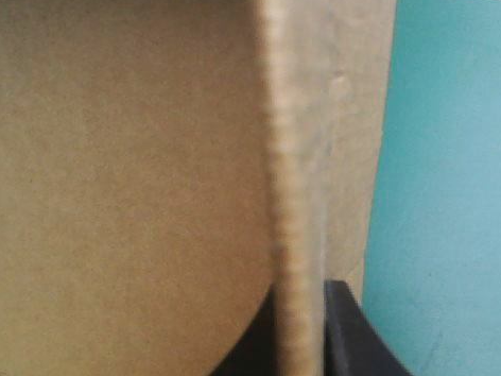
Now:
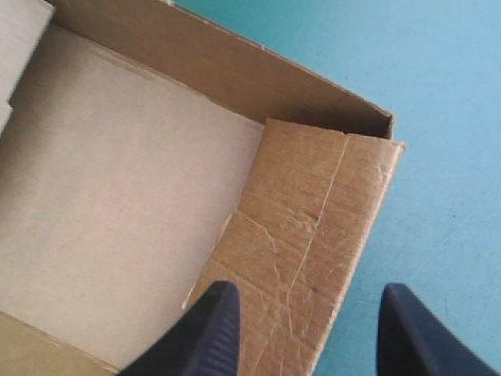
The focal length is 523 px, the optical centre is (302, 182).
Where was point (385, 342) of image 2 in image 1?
on the gripper
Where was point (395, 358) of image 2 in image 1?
on the gripper
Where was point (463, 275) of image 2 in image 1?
out of view
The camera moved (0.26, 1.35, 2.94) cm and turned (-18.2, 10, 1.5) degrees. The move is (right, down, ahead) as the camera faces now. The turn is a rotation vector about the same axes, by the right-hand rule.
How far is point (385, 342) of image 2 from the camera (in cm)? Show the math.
In image 1: it moves with the camera, so can't triangulate
Depth by eye: about 10.9 cm
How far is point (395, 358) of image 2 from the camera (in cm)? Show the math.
In image 1: it moves with the camera, so can't triangulate
Depth by eye: about 10.2 cm
